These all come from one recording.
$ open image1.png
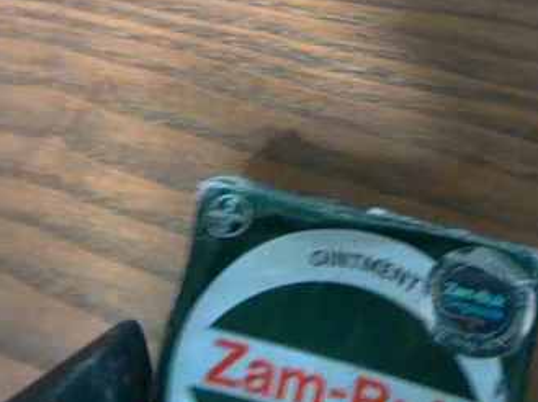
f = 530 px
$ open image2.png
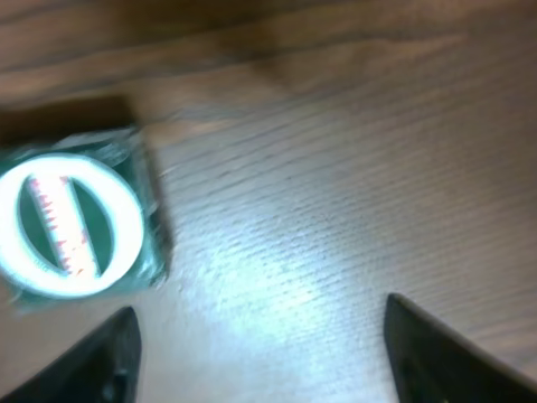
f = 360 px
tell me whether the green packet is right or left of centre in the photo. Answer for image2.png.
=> left
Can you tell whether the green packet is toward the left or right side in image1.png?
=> right
